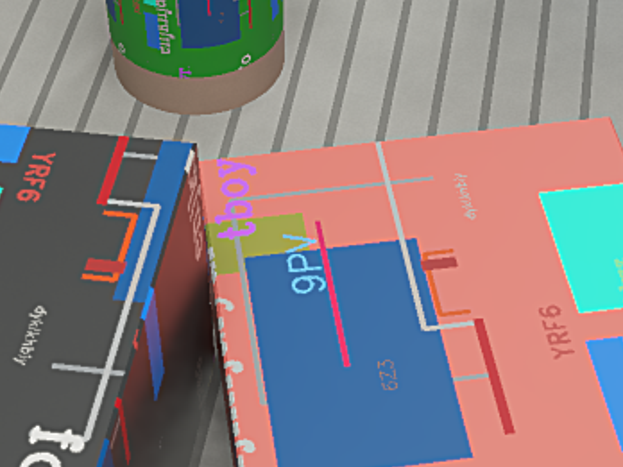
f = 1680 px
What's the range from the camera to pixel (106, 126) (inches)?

20.1 inches

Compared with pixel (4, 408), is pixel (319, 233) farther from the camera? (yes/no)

yes

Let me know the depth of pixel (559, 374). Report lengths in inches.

15.5 inches

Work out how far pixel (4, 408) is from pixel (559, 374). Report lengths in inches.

5.2 inches

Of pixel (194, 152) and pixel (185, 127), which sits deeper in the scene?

pixel (185, 127)

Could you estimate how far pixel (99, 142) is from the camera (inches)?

15.3 inches

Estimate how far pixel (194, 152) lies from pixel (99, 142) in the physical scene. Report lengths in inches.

0.9 inches

